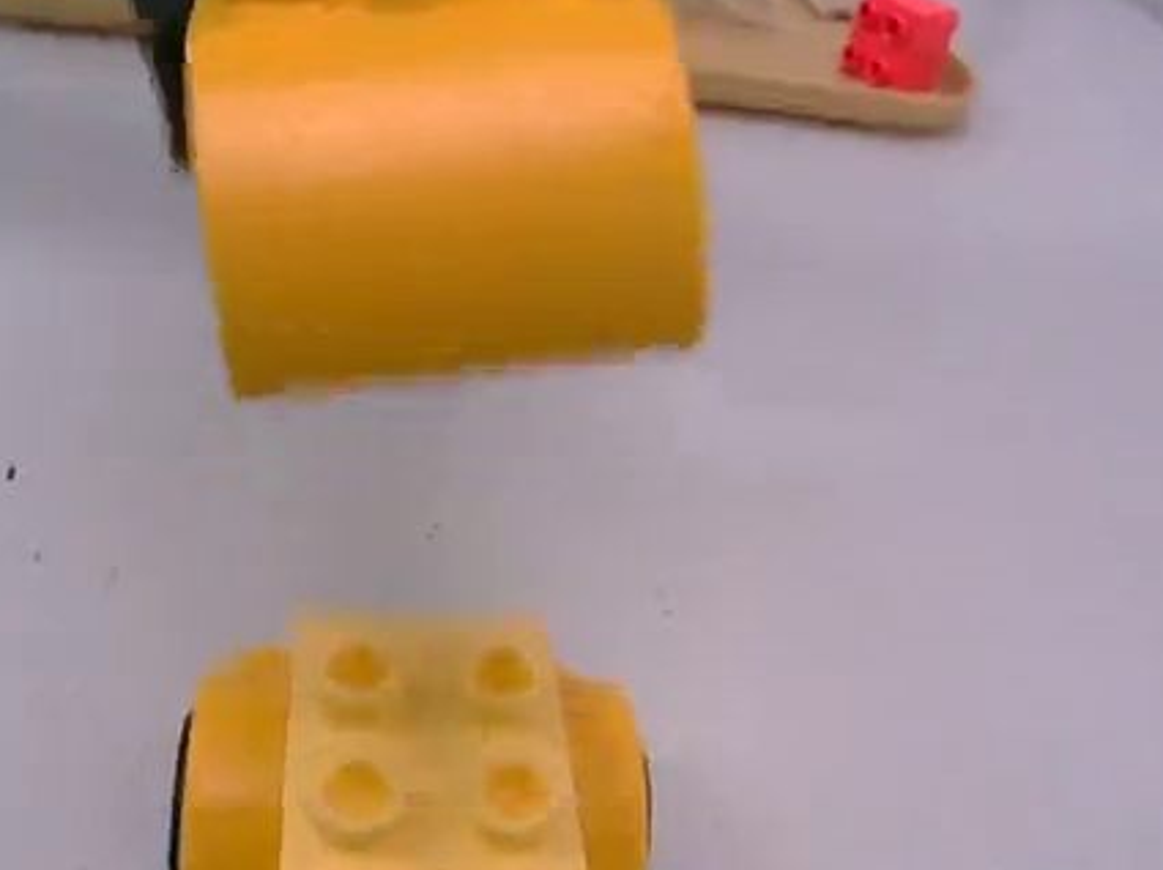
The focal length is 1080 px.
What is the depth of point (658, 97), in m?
0.070
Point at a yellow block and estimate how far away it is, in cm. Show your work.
Pixel: (444, 135)
Opposite edges: (196, 150), (686, 93)
Apparent size = sqrt((686 - 196)^2 + (150 - 93)^2) = 493 px
Physical size ≈ 3.2 cm
Depth = focal length * physical size / apparent size = 1080 * 3.2 / 493 = 7.0 cm
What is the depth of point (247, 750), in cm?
12.4
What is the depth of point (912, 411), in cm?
25.8
